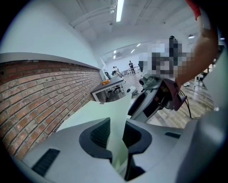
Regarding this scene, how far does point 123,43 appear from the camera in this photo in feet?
7.701

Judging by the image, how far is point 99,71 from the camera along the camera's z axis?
9.606ft

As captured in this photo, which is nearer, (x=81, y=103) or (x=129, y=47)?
(x=81, y=103)

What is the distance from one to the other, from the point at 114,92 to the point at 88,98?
6.558 ft

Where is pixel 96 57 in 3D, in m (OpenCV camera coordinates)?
(-0.920, -1.863, 2.569)

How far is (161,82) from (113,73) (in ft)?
14.145

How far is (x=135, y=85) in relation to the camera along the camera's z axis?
257.8 cm

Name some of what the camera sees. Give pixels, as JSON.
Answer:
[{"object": "cover", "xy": [103, 114]}]

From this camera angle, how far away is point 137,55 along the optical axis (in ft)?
15.360

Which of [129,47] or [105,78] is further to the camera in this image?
[129,47]

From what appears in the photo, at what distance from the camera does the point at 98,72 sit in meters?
2.630

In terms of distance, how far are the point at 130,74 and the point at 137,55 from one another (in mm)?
2161

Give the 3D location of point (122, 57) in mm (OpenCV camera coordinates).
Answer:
(880, -3441, 4839)

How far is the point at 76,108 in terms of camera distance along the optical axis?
2.179 feet

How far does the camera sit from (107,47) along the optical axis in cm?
239.5

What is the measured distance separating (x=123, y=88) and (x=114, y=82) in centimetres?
26.9

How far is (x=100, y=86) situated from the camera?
1434mm

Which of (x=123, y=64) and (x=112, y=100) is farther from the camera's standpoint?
(x=123, y=64)
